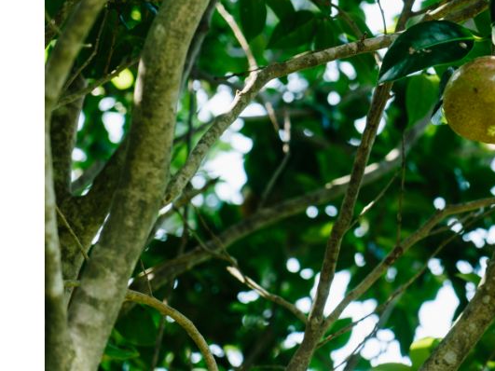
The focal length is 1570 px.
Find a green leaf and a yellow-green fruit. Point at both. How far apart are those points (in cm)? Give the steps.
Green leaf: pixel (425, 48), depth ≈ 122.5 cm
Yellow-green fruit: pixel (488, 100), depth ≈ 120.7 cm
Offset across the image ≈ 6.4 cm
Depth offset = 122.5 − 120.7 = 1.8 cm
Total distance = √(offset across the image² + depth offset²) = √(6.4² + 1.8²) = 6.6 cm
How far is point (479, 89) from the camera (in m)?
1.21
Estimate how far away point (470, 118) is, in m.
1.22
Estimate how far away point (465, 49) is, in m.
1.25
